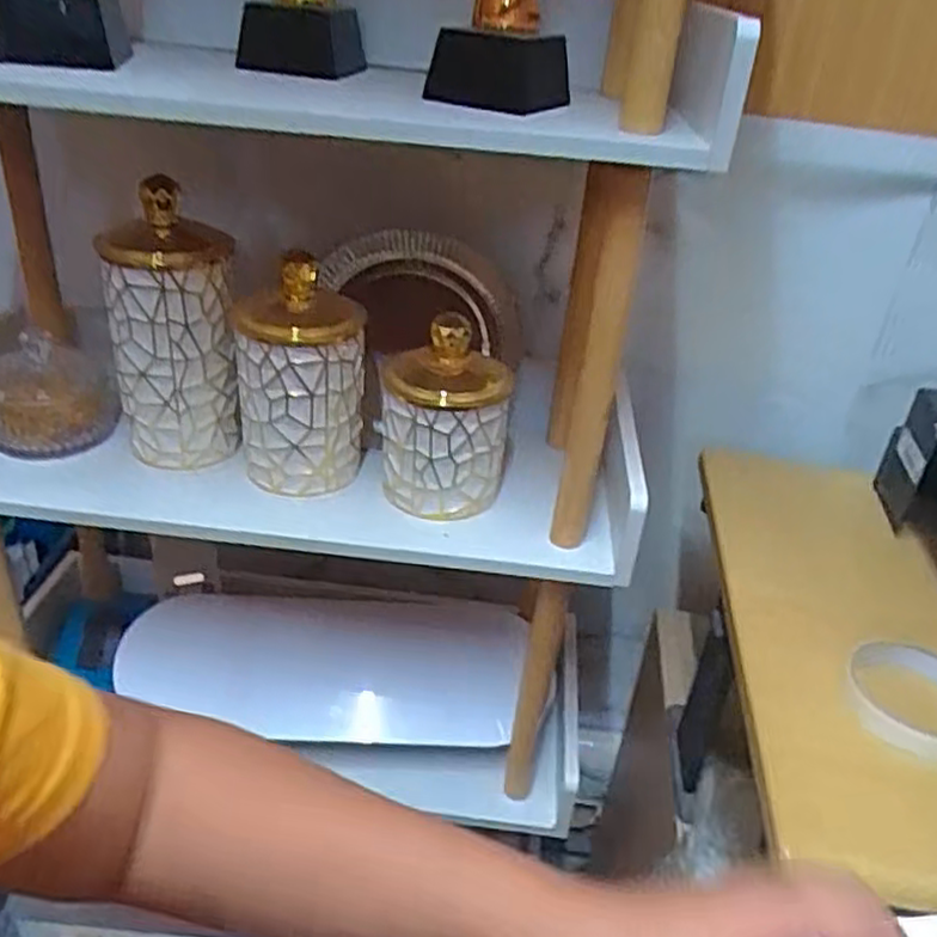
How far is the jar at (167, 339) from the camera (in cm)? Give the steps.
Opposite edges: (162, 173), (171, 469)
Real size ≈ 25.4 cm
Apparent size = √((171 - 162)² + (469 - 173)²) = 296 px
Focal length ≈ 840 px
Depth = focal length × real size / apparent size = 840 × 25.4 / 296 = 72.1 cm
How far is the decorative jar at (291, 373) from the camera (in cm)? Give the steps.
Opposite edges: (299, 249), (299, 497)
Real size ≈ 20.4 cm
Apparent size = 497 - 249 = 248 px
Depth = focal length × real size / apparent size = 840 × 20.4 / 248 = 69.1 cm
